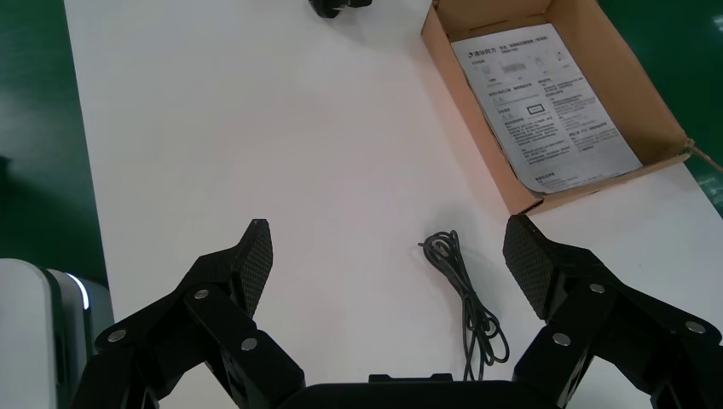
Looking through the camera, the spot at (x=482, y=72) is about 42.3 centimeters away.
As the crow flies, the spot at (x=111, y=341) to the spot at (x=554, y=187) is 39.9 centimeters.
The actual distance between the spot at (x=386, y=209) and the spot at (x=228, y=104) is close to 19.0 centimeters.
